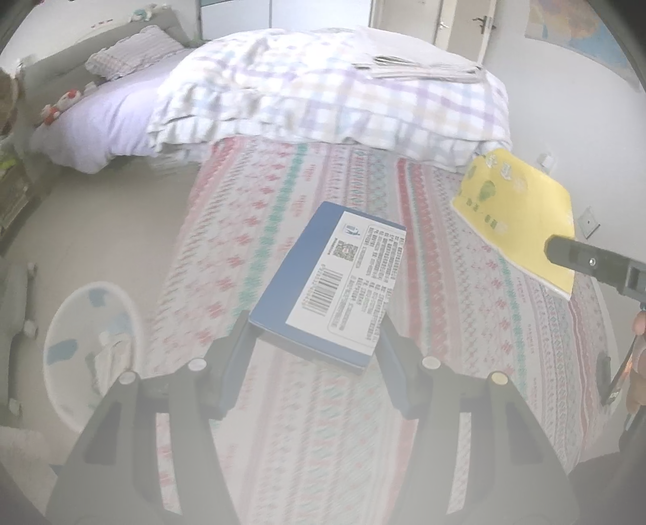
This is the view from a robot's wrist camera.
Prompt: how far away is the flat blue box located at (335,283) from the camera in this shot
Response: About 12 cm.

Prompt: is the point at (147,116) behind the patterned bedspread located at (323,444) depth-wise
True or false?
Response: True.

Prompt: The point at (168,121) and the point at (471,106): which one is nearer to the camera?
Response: The point at (471,106).

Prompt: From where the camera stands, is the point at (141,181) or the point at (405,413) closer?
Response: The point at (405,413).

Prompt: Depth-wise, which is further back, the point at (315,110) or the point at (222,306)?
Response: The point at (315,110).

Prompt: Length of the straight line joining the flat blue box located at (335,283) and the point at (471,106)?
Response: About 37 cm.

